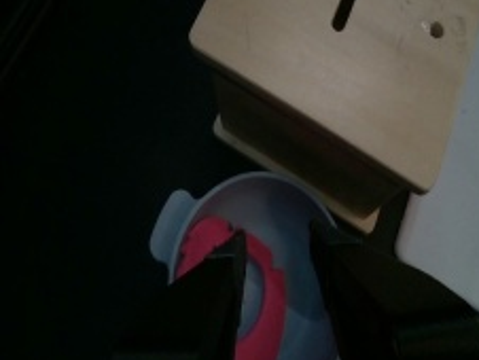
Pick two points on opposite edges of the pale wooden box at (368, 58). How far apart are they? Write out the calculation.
True span: about 15.7 cm
Endpoints: (203, 13), (460, 84)
Apparent span = sqrt((460 - 203)^2 + (84 - 13)^2) = 267 px
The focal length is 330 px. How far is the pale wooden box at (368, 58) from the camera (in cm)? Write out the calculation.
Distance = focal length * true span / apparent span = 330 * 15.7 / 267 = 19.4 cm
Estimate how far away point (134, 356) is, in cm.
7.0
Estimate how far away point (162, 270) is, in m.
0.279
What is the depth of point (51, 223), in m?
0.283
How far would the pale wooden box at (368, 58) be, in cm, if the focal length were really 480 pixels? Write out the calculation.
Distance = focal length * true span / apparent span = 480 * 15.7 / 267 = 28.2 cm
